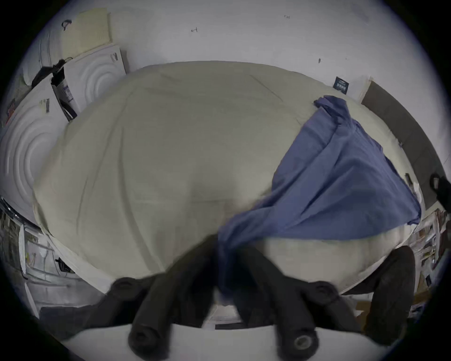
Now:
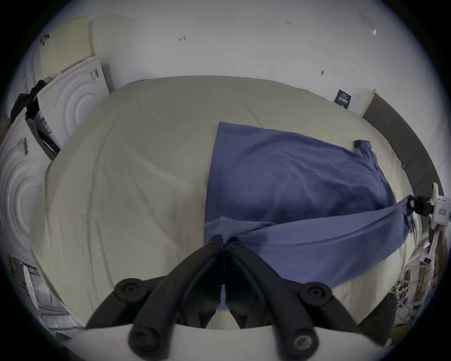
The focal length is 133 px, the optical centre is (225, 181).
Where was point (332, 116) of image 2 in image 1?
[325, 92]
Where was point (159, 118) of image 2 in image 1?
[181, 78]
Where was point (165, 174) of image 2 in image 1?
[188, 96]
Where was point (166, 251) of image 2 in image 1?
[185, 125]
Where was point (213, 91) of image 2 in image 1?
[223, 67]
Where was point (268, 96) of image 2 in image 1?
[268, 72]
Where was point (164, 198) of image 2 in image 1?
[187, 104]
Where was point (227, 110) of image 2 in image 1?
[234, 75]
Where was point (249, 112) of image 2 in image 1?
[251, 77]
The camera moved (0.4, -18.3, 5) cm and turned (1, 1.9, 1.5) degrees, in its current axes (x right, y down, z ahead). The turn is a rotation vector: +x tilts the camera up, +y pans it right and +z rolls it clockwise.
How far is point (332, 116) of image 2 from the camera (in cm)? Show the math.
In image 1: (325, 92)
Lens distortion: too large to triangulate
Depth ≈ 45.8 cm
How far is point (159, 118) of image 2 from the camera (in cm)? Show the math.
In image 1: (181, 78)
Lens distortion: too large to triangulate
Depth ≈ 31.5 cm
